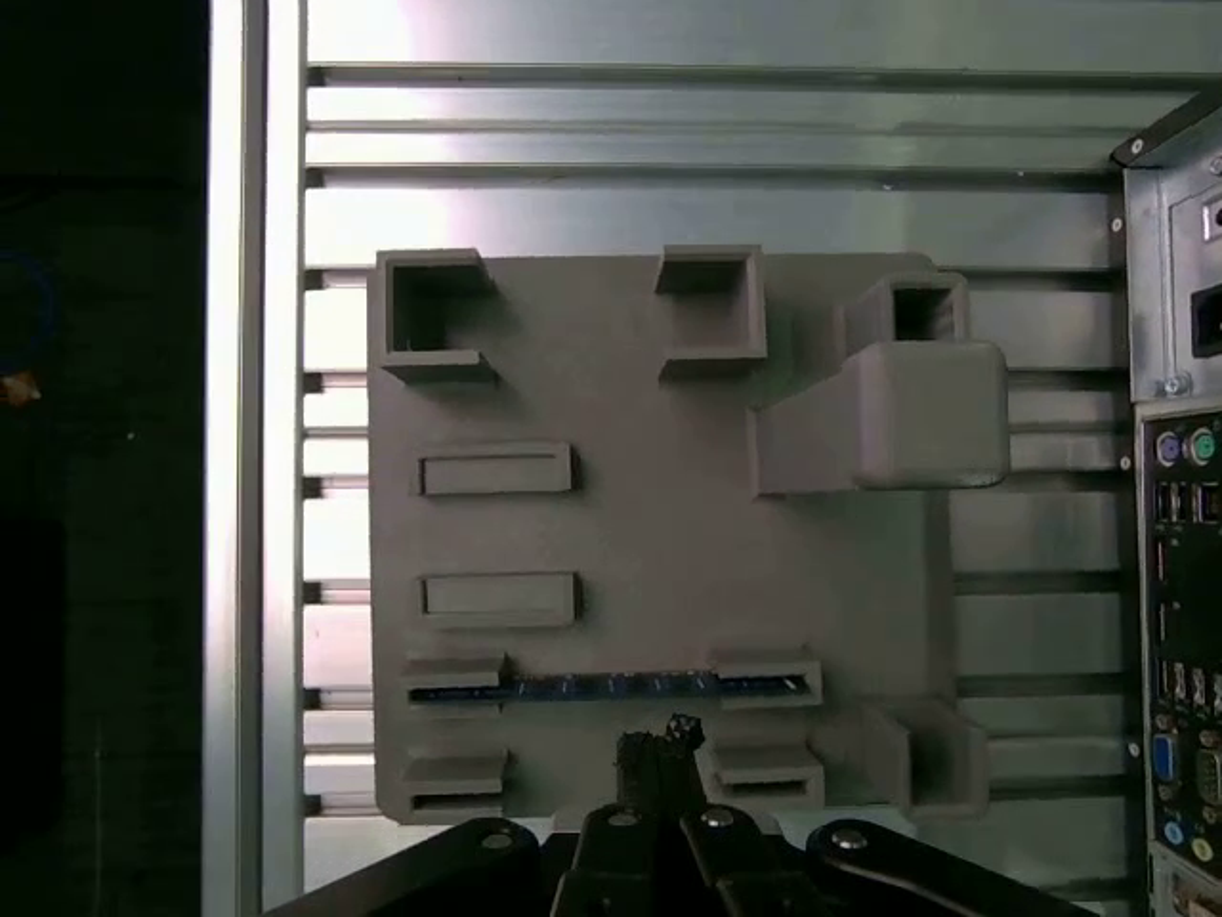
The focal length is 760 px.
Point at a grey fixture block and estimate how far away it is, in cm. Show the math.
Pixel: (482, 467)
Edge pixels: (416, 471), (571, 466)
Apparent span = √((571 - 416)² + (471 - 466)²) = 155 px
Real span ≈ 5.5 cm
Depth = focal length × real span / apparent span = 760 × 5.5 / 155 = 27.0 cm
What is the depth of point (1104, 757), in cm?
29.1
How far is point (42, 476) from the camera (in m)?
1.075
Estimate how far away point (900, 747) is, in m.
0.244
